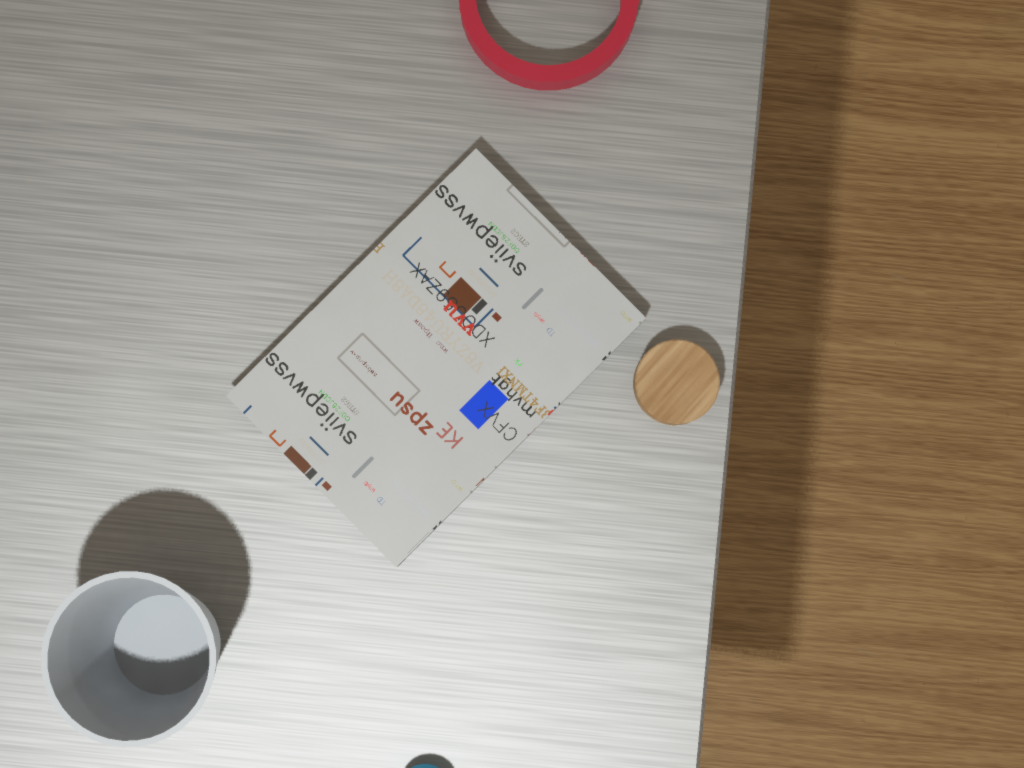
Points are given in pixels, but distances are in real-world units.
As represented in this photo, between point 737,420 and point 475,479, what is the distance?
70.7 centimetres

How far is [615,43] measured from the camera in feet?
3.643

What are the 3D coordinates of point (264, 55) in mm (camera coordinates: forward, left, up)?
(1134, 130, 173)

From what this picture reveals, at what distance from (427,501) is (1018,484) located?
2.682 feet

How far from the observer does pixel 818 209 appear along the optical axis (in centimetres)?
179.0

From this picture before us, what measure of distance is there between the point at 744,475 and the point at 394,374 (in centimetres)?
72.2

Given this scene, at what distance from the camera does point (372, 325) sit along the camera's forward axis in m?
1.108

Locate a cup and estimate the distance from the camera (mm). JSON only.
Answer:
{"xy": [129, 658], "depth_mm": 1113}

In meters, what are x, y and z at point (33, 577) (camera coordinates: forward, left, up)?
(1.119, 0.248, -0.100)

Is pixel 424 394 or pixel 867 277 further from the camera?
pixel 867 277

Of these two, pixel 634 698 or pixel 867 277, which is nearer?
pixel 634 698

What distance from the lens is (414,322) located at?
110.8 cm

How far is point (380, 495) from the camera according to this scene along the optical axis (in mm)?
1103

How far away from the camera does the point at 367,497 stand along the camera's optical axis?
1.103 metres

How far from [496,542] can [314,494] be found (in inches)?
3.86

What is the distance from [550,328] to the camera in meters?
1.108

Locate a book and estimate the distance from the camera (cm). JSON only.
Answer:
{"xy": [436, 357], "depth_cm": 110.7}

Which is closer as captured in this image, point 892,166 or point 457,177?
point 457,177

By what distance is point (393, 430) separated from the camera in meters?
1.105
